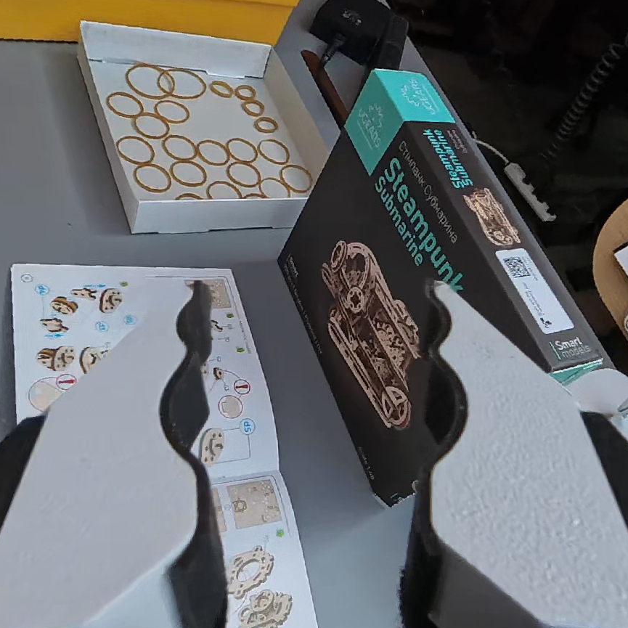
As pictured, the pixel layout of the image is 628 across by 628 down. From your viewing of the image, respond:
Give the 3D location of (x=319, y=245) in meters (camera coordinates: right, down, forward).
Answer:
(0.004, -0.045, 0.391)

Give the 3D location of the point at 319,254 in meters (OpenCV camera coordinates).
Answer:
(0.004, -0.039, 0.393)

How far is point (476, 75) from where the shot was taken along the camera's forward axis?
96.97 inches

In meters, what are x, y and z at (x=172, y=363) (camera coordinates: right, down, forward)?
(-0.025, 0.009, 0.103)

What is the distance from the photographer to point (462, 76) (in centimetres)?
240.8

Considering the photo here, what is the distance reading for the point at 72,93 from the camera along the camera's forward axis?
0.465m

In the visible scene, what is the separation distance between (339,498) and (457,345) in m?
0.277

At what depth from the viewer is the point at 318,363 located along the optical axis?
1.351 feet

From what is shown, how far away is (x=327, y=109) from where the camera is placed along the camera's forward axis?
58.4 centimetres

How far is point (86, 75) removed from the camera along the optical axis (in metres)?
0.457

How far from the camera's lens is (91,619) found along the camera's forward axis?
0.063 meters

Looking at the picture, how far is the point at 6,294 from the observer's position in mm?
352

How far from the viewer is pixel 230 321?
1.297ft
